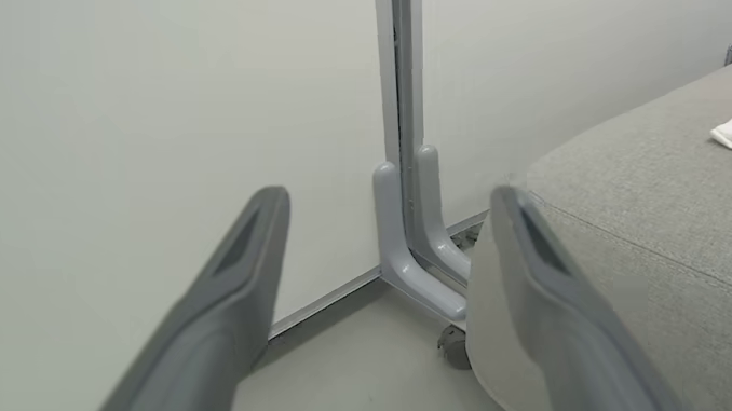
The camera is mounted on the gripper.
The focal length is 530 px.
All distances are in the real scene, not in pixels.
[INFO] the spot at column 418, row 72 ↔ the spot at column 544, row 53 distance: 0.286 meters.
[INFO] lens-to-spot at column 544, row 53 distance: 0.873 meters.
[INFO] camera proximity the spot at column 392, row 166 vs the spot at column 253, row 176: The spot at column 253, row 176.
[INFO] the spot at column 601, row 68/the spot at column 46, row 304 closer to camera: The spot at column 46, row 304.
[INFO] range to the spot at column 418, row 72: 0.726 meters.
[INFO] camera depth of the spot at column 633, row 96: 1.117 meters.
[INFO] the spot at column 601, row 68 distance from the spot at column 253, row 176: 0.745 meters.
